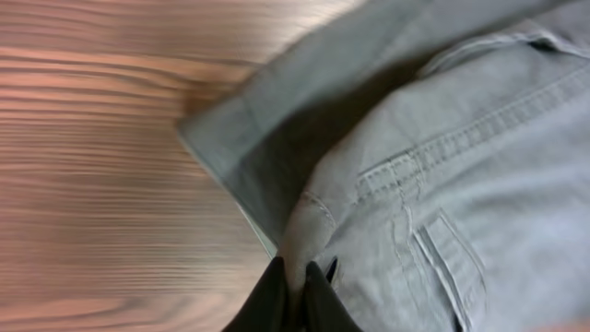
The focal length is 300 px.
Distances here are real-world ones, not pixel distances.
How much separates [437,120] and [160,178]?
0.186m

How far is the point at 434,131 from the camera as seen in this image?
0.204 meters

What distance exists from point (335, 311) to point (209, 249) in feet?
0.537

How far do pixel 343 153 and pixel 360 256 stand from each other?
0.081m

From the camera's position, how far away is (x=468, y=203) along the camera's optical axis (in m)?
0.226

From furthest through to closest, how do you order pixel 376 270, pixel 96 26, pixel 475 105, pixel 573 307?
1. pixel 573 307
2. pixel 376 270
3. pixel 475 105
4. pixel 96 26

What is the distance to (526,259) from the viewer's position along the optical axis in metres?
0.249

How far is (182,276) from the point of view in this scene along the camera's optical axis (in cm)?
21.1

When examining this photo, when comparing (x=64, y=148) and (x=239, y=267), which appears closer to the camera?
(x=64, y=148)

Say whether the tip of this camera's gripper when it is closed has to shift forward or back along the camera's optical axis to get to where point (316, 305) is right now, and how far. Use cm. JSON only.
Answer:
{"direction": "back", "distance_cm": 3.2}

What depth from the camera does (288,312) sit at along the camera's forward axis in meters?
0.072

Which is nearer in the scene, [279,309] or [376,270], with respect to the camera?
[279,309]

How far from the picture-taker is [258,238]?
0.690 feet

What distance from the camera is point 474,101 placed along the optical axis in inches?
7.98

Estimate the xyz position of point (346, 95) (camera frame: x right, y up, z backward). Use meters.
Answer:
(0.032, 0.046, -0.193)

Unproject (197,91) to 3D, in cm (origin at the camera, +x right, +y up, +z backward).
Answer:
(-5.9, 4.4, -17.7)

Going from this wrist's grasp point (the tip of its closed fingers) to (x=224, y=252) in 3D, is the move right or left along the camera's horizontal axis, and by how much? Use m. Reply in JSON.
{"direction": "left", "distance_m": 0.049}

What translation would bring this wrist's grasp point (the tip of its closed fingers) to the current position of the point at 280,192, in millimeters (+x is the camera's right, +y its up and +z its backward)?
(-10, 16, -108)

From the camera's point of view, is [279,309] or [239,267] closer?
[279,309]

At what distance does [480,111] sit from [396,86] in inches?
2.52

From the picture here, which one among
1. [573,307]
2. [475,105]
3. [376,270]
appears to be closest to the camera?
[475,105]

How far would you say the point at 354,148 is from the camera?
199mm

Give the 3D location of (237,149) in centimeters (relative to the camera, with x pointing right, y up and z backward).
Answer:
(-3.8, 1.1, -19.2)

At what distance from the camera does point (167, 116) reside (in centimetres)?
17.9

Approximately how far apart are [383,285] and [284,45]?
188 mm

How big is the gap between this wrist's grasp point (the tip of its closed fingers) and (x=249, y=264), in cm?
12.9

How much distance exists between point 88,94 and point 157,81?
40 mm
